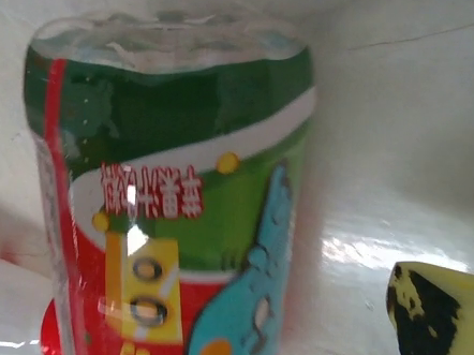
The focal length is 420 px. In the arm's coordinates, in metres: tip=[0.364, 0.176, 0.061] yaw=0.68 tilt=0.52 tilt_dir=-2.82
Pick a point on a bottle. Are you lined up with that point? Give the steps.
Bottle: pixel (16, 329)
Going straight down, the gripper lands at: (181, 285)
Error right in the picture ≈ -0.085 m
Error up in the picture ≈ -0.064 m
Picture right, in the arm's axes = (cos(yaw), sin(yaw)) = (cos(0.68), sin(0.68)) = (0.778, 0.629)
Picture up, in the arm's axes = (-sin(yaw), cos(yaw)) = (-0.629, 0.778)
Move = error right × picture right + error up × picture up = -0.085 × (0.778, 0.629) + (-0.064) × (-0.629, 0.778) = (-0.026, -0.103) m
Goal = tip + move = (0.364, 0.176) + (-0.026, -0.103) = (0.338, 0.073) m
Distance to move = √((-0.026)² + (-0.103)²) = 0.106 m
Lined up (within 0.02 m)? 0.106 ≥ 0.02, so no
